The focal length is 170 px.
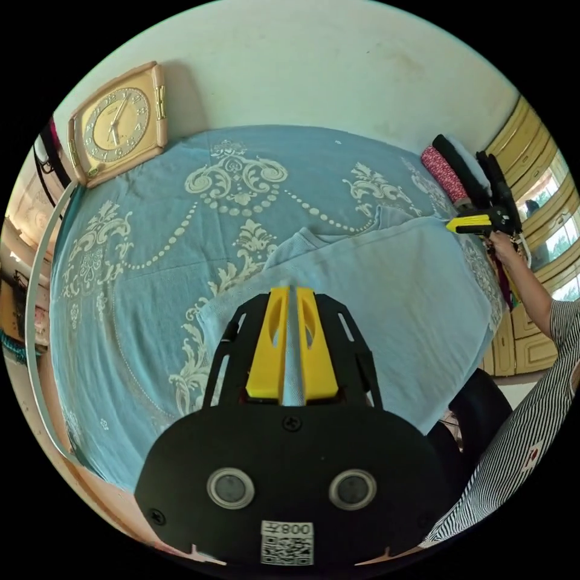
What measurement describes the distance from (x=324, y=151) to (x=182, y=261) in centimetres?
59.0

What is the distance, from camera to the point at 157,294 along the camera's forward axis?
262 millimetres

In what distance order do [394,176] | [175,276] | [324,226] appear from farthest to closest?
[394,176], [324,226], [175,276]

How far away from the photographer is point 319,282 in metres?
0.309

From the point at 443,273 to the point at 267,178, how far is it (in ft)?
1.844

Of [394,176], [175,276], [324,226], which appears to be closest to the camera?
[175,276]

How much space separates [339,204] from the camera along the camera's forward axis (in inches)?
15.62

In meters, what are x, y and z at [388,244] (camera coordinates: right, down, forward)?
(0.238, -0.124, 0.366)

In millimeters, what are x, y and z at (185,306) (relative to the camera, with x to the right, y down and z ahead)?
(-190, 21, 267)

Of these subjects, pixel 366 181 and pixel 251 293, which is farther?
pixel 366 181

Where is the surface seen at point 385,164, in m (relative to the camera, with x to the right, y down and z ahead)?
(0.410, -0.567, 0.536)

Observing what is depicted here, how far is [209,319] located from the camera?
26.8cm

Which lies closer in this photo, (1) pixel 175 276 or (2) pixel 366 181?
(1) pixel 175 276

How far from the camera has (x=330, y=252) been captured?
0.334m

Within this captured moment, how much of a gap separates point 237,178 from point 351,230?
327mm

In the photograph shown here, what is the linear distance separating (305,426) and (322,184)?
20.25 inches

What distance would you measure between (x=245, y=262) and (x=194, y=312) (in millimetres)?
131

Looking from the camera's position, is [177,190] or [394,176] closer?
[177,190]

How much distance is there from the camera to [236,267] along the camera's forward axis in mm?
305

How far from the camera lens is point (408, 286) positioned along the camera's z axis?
1.091ft

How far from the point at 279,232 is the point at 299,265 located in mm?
89

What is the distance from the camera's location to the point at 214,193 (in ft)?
1.144

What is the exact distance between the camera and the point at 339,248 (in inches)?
13.46
